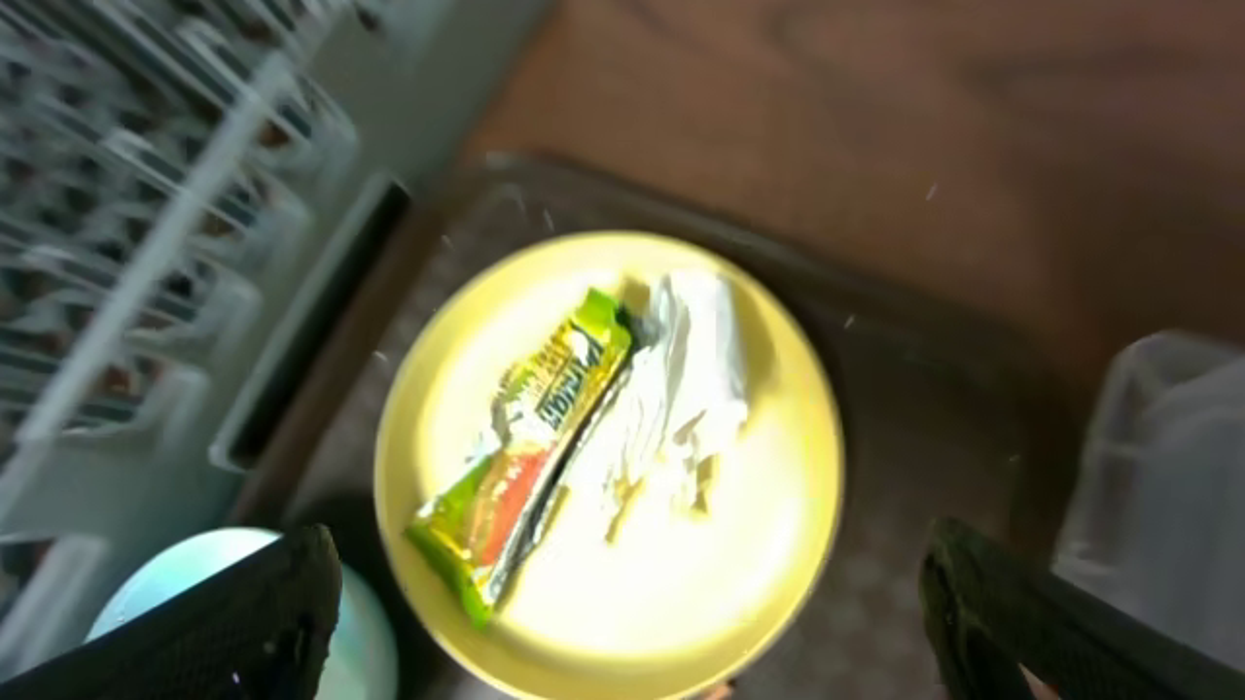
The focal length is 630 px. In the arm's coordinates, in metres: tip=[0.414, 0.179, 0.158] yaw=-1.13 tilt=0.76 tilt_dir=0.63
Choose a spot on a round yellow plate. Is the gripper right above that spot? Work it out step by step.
Round yellow plate: at (642, 582)
Where the gripper would land: (691, 563)
Error right in the image ~ -0.020 m
Error up in the image ~ -0.007 m
Image right, in the arm's axes = (cos(yaw), sin(yaw)) = (cos(-1.13), sin(-1.13)) = (0.427, -0.904)
Image up, in the arm's axes = (-sin(yaw), cos(yaw)) = (0.904, 0.427)
Move = error right * image right + error up * image up = -0.020 * (0.427, -0.904) + (-0.007) * (0.904, 0.427) = (-0.015, 0.015) m
Goal = tip + move = (0.414, 0.179) + (-0.015, 0.015) = (0.399, 0.194) m
Distance to move = sqrt((-0.015)**2 + 0.015**2) = 0.021 m
Lined up (within 0.02 m)? 0.021 >= 0.02, so no
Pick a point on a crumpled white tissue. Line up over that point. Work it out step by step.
Crumpled white tissue: at (679, 389)
Where the gripper would land: (691, 563)
Error right in the image ~ -0.001 m
Error up in the image ~ 0.062 m
Image right, in the arm's axes = (cos(yaw), sin(yaw)) = (cos(-1.13), sin(-1.13)) = (0.427, -0.904)
Image up, in the arm's axes = (-sin(yaw), cos(yaw)) = (0.904, 0.427)
Move = error right * image right + error up * image up = -0.001 * (0.427, -0.904) + 0.062 * (0.904, 0.427) = (0.056, 0.027) m
Goal = tip + move = (0.414, 0.179) + (0.056, 0.027) = (0.470, 0.206) m
Distance to move = sqrt(0.056**2 + 0.027**2) = 0.062 m
Lined up to begin with (within 0.02 m)? 0.062 >= 0.02, so no
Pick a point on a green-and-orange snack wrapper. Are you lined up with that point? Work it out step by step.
Green-and-orange snack wrapper: at (526, 438)
Where the gripper would land: (691, 563)
Error right in the image ~ -0.064 m
Error up in the image ~ 0.048 m
Image right, in the arm's axes = (cos(yaw), sin(yaw)) = (cos(-1.13), sin(-1.13)) = (0.427, -0.904)
Image up, in the arm's axes = (-sin(yaw), cos(yaw)) = (0.904, 0.427)
Move = error right * image right + error up * image up = -0.064 * (0.427, -0.904) + 0.048 * (0.904, 0.427) = (0.016, 0.078) m
Goal = tip + move = (0.414, 0.179) + (0.016, 0.078) = (0.430, 0.257) m
Distance to move = sqrt(0.016**2 + 0.078**2) = 0.080 m
Lined up (within 0.02 m)? 0.080 >= 0.02, so no
